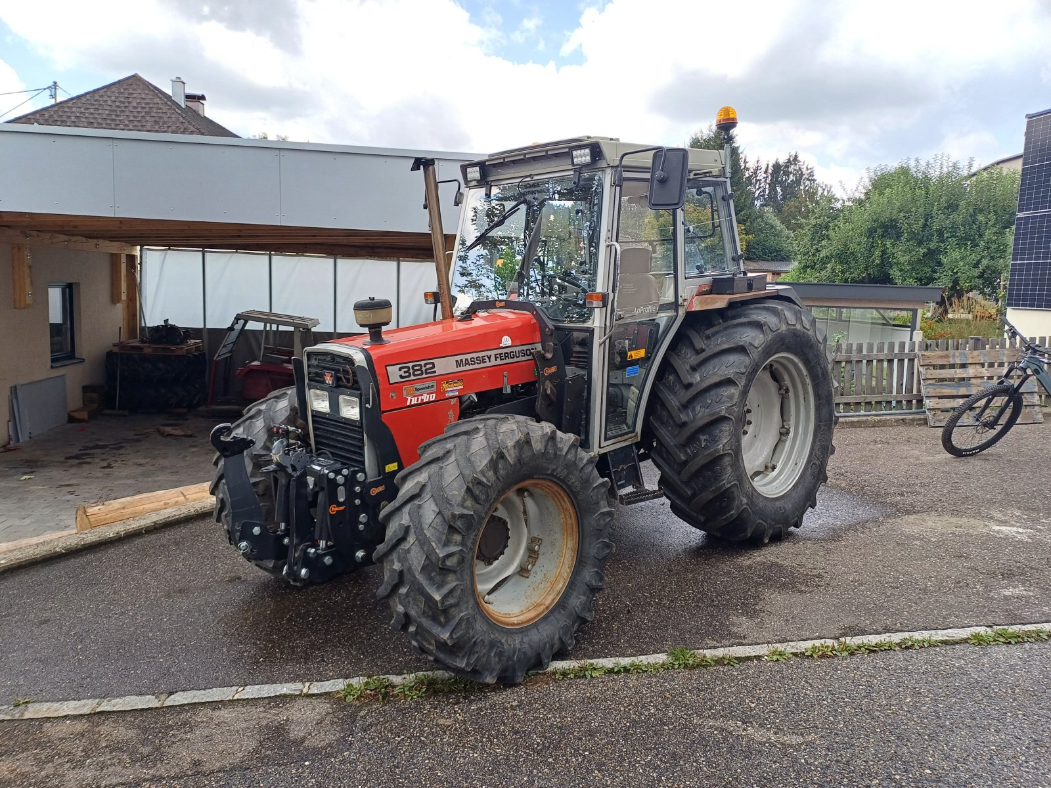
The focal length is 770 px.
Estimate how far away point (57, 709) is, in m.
3.385
